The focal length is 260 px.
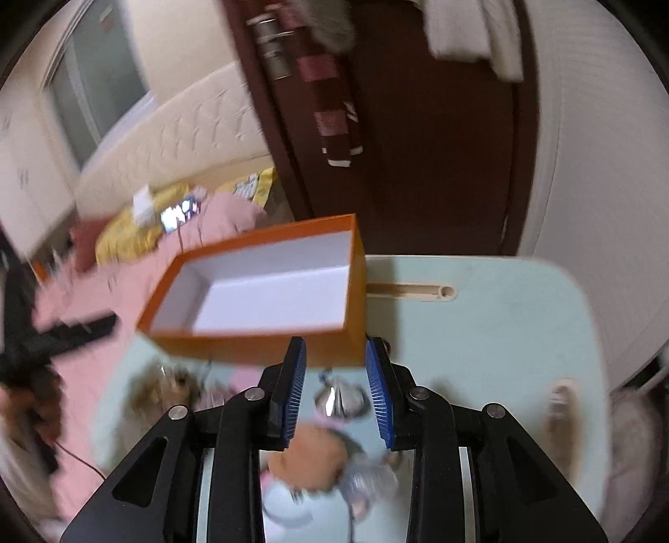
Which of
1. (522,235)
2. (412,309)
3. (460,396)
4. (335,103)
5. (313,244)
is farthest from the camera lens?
(522,235)

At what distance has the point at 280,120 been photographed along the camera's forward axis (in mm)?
645

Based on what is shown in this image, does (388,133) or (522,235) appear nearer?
(388,133)

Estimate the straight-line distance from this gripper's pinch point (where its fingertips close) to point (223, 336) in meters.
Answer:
0.096

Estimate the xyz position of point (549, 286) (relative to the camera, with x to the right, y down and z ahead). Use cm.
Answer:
(22.3, 0.7, 19.7)

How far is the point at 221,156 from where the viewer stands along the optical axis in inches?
30.26

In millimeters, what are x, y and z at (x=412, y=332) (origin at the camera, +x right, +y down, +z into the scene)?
(68, 46, 214)

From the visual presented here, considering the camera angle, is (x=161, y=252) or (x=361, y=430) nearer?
(x=361, y=430)

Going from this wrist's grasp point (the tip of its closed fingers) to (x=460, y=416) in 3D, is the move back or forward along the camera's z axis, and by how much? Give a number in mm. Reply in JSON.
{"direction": "back", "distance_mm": 62}

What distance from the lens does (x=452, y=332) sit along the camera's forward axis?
20.3 cm

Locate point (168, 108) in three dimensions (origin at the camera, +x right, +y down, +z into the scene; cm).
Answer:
(-60.0, -62.3, 63.4)

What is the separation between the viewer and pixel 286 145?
698 mm

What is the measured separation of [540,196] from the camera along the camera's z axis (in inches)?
21.15

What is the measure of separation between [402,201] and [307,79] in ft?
1.502

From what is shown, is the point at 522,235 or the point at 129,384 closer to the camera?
the point at 129,384

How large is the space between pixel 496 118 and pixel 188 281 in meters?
0.772

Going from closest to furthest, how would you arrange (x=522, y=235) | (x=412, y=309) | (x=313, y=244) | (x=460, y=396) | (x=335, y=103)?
(x=460, y=396) → (x=412, y=309) → (x=313, y=244) → (x=335, y=103) → (x=522, y=235)

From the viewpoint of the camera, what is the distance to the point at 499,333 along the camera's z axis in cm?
18.7

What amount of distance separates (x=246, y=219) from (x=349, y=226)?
0.522 metres

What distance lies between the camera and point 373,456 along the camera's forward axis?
15.1 cm

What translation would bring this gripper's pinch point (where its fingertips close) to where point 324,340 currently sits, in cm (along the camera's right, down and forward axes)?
(-0.7, 0.3, 3.7)

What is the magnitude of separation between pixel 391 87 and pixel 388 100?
0.041 meters

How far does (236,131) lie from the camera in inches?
27.18

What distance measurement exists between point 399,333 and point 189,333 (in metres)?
0.181

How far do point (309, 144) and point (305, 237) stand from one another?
564 millimetres

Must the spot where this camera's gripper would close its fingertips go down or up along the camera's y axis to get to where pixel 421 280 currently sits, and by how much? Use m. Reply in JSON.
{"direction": "up", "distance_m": 0.036}

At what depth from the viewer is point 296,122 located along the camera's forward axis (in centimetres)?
64.3
